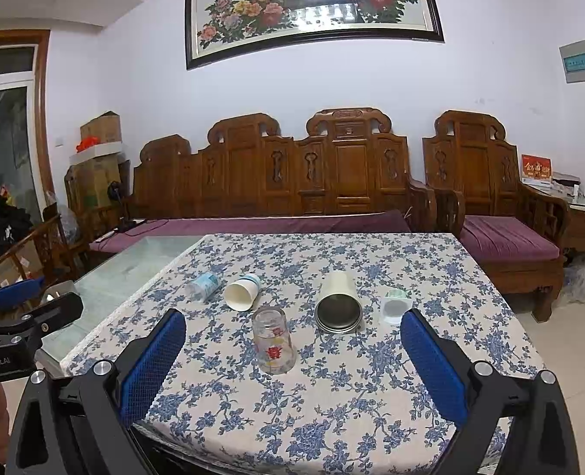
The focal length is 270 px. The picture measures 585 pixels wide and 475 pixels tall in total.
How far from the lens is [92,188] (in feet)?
5.405

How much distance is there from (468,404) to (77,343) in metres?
0.734

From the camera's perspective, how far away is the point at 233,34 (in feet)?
4.734

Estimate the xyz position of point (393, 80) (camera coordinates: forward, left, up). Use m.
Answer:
(1.359, -0.624, 0.974)

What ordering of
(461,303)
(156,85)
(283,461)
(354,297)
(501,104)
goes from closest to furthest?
(283,461), (354,297), (461,303), (501,104), (156,85)

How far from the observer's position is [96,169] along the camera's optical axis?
1.654 meters

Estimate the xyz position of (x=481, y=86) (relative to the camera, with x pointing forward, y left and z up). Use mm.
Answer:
(1190, -1230, 985)

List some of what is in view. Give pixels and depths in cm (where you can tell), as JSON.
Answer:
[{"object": "white paper cup", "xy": [243, 292], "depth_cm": 57.6}, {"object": "armchair", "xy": [498, 224], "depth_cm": 113.6}, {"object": "cream steel tumbler", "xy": [339, 302], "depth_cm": 50.4}, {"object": "small white-green cup", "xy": [395, 306], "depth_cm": 47.6}, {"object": "small clear cup", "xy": [203, 286]}]

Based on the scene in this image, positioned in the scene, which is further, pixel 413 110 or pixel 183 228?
pixel 183 228

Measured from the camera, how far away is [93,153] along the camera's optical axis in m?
1.594

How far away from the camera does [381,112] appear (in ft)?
4.735

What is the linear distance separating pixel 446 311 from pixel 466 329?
0.234 ft

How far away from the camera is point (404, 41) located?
1238mm

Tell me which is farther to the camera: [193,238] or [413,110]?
[413,110]

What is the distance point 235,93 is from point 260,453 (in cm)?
189.6

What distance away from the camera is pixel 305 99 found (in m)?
1.533

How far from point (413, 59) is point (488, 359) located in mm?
1680

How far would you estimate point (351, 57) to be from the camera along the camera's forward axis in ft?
4.484
